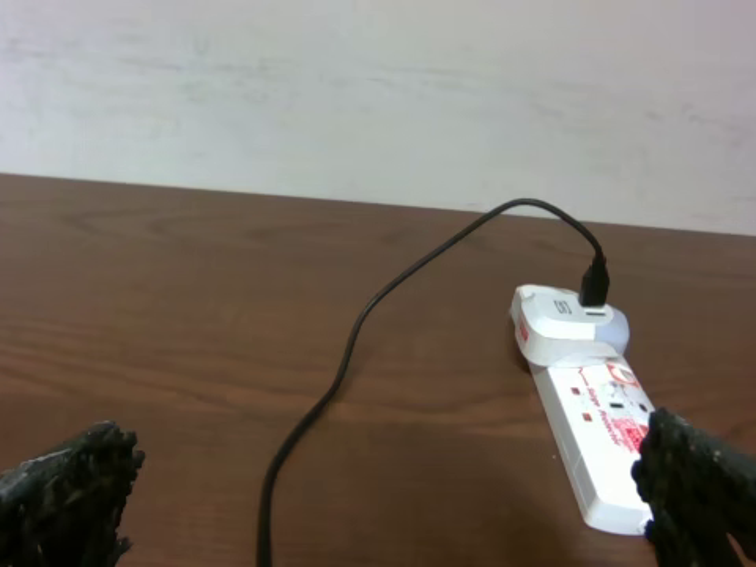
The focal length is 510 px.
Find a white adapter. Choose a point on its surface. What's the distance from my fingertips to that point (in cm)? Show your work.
Where the fingertips would meet: pixel (372, 469), depth ≈ 9.5 cm
White adapter: pixel (572, 337), depth ≈ 32.4 cm
Forward = object depth − fingertip depth = 32.4 − 9.5 = 22.9 cm
Right of the fingertips ≈ 12.7 cm
Down from the fingertips ≈ 0.1 cm
Total distance = √(forward² + right² + down²) = √(22.9² + 12.7² + 0.1²) = 26.2 cm
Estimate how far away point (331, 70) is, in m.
0.543
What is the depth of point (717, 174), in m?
0.586
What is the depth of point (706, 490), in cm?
7.5
